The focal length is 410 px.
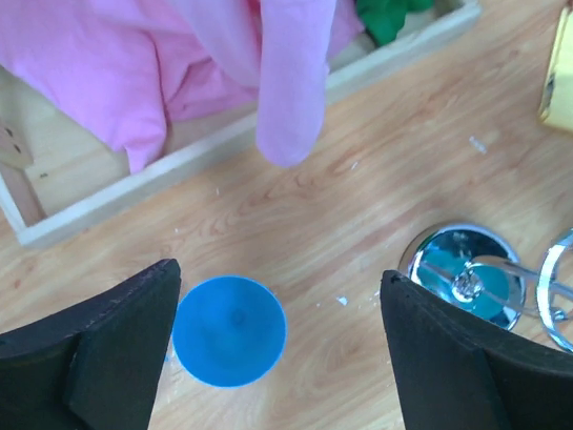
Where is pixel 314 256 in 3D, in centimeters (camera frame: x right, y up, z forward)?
(3.3, -4.8, 47.8)

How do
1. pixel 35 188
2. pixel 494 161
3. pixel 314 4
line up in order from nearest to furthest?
pixel 314 4
pixel 35 188
pixel 494 161

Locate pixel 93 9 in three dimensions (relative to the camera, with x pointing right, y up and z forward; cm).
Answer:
(-18.0, 19.1, 37.9)

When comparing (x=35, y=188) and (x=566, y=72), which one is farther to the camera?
(x=566, y=72)

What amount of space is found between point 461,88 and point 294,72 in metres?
0.377

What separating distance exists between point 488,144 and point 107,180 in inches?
18.09

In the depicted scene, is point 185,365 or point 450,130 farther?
point 450,130

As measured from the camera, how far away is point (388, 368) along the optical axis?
0.466m

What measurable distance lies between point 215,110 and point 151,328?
0.400 m

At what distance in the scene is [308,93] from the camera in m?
0.241

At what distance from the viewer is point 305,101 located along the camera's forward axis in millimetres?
248

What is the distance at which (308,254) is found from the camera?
47.8 cm

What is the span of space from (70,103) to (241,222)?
23.1 centimetres

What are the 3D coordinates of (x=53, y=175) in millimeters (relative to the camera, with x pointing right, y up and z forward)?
(-269, 46, 467)

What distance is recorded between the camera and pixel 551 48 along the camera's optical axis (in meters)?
0.531

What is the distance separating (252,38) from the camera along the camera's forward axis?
10.62 inches

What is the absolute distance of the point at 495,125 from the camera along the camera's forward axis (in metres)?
0.513

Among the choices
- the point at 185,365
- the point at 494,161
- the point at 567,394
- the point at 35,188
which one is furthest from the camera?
the point at 494,161

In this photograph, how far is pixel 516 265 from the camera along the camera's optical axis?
0.342 m

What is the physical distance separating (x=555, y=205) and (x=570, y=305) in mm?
121

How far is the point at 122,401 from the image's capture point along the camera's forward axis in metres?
0.099

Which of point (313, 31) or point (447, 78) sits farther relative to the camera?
point (447, 78)

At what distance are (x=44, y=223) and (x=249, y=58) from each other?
278 mm
